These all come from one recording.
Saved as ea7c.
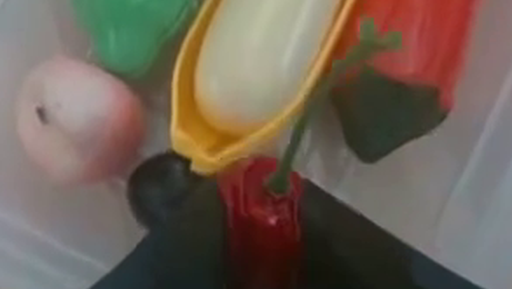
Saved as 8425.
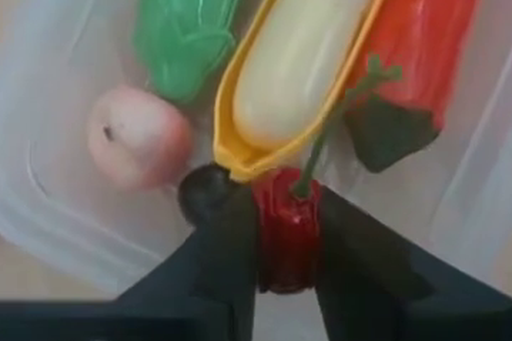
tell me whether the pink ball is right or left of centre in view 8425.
Left.
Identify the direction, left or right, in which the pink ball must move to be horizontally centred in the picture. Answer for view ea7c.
Right.
